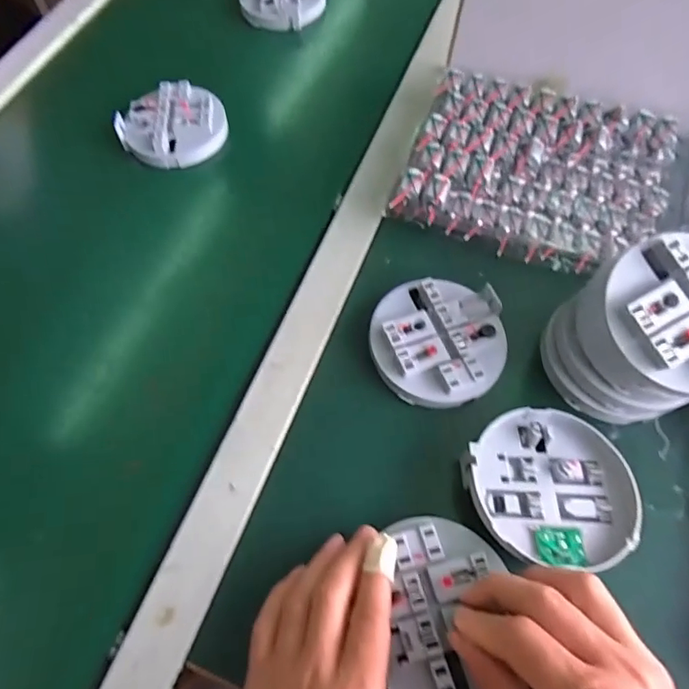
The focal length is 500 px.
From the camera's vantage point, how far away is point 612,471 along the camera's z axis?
0.351 metres

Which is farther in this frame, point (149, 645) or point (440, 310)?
point (440, 310)

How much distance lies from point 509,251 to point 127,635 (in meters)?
0.400

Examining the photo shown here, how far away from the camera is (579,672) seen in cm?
24.0

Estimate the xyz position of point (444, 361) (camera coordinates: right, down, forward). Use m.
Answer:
(0.074, 0.013, 0.380)

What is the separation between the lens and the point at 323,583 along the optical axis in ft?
0.995

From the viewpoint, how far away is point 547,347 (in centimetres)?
39.9

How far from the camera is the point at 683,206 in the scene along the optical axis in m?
0.456

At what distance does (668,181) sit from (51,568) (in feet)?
3.896

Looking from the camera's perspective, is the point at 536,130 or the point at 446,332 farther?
the point at 536,130

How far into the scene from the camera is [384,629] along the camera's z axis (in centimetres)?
28.4

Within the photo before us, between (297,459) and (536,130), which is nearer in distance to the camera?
(297,459)

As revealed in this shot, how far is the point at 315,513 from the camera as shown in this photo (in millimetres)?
375

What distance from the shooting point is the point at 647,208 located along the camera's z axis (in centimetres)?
45.0

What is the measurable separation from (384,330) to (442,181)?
0.148 meters

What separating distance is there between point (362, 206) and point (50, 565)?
98.5cm

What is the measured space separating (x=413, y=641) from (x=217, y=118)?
493 mm

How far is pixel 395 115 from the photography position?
20.39 inches

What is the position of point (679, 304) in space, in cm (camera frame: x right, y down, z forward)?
(20.8, -2.5, 32.3)

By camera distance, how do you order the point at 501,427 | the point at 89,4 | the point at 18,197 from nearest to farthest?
1. the point at 501,427
2. the point at 89,4
3. the point at 18,197

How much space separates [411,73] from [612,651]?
53.5cm

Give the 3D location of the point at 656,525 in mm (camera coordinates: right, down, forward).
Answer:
(213, 123, 355)

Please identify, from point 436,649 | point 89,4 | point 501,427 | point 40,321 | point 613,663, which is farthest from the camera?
point 40,321
